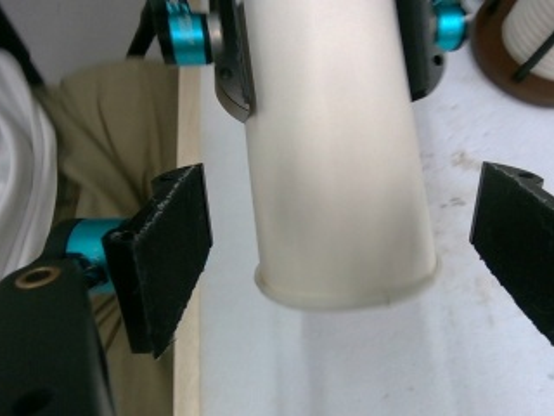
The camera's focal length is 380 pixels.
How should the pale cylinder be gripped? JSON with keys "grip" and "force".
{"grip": "from opposite sides", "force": "gentle"}
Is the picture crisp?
No, it looks somewhat soft and grainy.
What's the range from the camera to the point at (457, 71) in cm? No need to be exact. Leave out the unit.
27
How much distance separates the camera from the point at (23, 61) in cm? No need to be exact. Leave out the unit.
44
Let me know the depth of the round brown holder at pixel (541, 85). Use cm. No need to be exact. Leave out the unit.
25
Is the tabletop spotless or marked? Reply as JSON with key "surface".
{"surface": "marked"}
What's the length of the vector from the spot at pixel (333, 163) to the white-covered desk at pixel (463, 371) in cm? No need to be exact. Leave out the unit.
16
